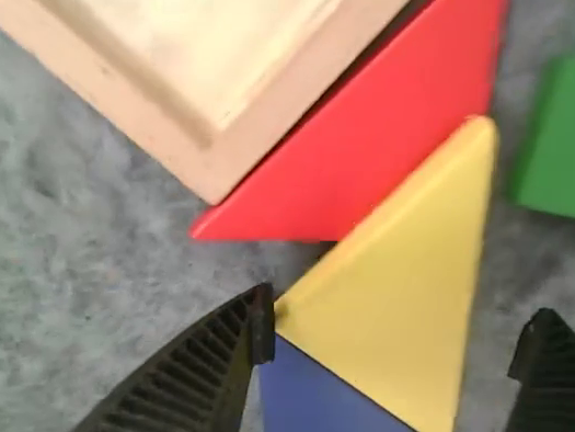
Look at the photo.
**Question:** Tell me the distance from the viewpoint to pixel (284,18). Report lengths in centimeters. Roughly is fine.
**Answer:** Roughly 11 cm.

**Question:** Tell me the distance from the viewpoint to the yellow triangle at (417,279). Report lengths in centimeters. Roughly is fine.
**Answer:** Roughly 12 cm.

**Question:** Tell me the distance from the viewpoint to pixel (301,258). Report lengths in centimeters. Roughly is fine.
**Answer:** Roughly 13 cm.

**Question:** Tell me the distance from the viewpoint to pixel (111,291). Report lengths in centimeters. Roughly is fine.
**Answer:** Roughly 13 cm.

